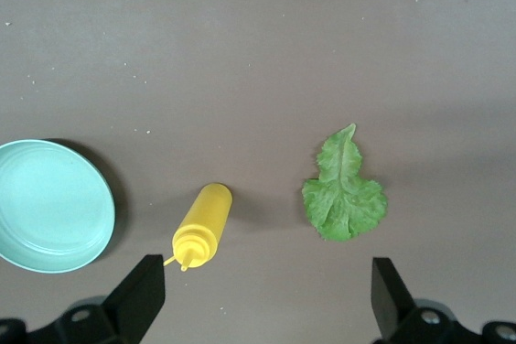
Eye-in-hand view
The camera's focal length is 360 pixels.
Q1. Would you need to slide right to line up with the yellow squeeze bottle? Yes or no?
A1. no

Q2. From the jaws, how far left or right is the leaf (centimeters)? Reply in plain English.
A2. To line the gripper up with the leaf, it needs to move 8.6 cm right.

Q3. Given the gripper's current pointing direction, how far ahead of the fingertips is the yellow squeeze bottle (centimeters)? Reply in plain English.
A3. The approach depth from the fingertips to the yellow squeeze bottle is about 19.1 cm.

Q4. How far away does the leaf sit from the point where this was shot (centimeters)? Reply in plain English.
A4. The estimated depth of the leaf from the camera is 50.1 cm.

